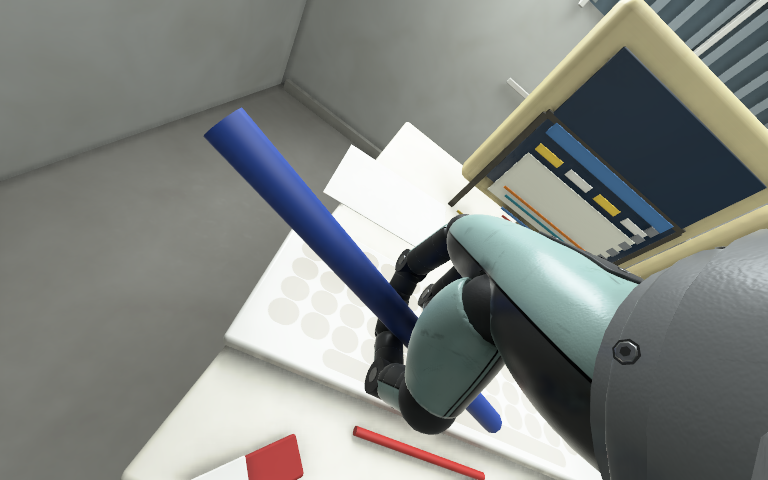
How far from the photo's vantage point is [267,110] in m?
1.99

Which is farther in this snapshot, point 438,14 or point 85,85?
point 438,14

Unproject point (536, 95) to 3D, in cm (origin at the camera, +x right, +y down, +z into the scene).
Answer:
(40.8, -38.6, 76.7)

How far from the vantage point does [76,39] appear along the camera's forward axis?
0.93 m

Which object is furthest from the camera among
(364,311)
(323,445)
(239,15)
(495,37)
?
(495,37)

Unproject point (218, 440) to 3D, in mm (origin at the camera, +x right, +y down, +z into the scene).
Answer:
(-207, 251, 359)

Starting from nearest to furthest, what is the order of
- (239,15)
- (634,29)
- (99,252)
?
1. (634,29)
2. (99,252)
3. (239,15)

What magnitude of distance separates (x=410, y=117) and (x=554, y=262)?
2.26m

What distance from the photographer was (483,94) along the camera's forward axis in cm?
190.0

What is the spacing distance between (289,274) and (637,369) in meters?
0.51

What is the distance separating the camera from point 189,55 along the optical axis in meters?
1.35

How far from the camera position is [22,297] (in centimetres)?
86.2

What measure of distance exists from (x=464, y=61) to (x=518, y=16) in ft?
1.13

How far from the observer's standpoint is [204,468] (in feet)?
1.11

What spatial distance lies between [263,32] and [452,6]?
1125 millimetres

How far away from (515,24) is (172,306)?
220.7cm

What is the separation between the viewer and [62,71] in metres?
0.95

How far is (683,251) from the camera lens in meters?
0.93

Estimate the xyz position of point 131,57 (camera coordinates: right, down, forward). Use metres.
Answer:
(-0.984, -0.711, 1.117)

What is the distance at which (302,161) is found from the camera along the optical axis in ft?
6.16

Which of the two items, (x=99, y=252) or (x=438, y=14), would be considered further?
(x=438, y=14)

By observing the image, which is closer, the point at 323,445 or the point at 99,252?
the point at 323,445

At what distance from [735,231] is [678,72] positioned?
538mm
